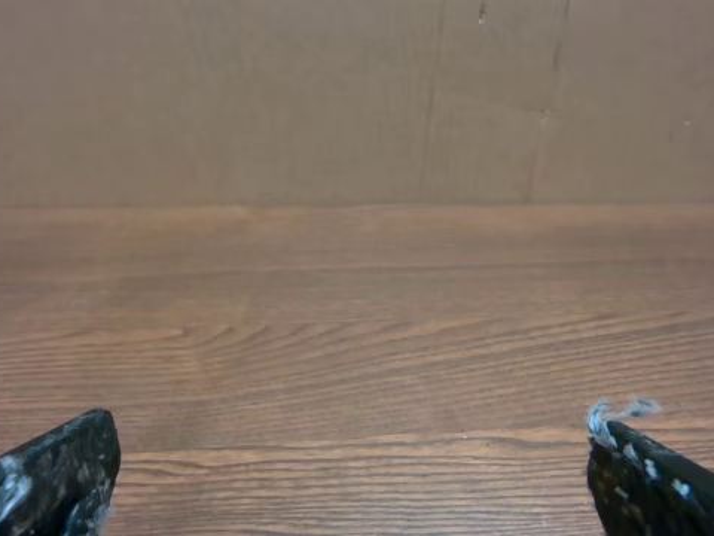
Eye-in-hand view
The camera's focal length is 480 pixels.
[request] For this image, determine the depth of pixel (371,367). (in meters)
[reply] 0.360 meters
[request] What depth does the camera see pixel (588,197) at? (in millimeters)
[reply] 652 millimeters
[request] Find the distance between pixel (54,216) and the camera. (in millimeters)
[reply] 570 millimeters
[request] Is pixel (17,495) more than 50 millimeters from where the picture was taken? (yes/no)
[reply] yes
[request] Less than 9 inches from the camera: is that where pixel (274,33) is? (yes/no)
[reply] no
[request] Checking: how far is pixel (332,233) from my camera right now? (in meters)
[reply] 0.550 meters
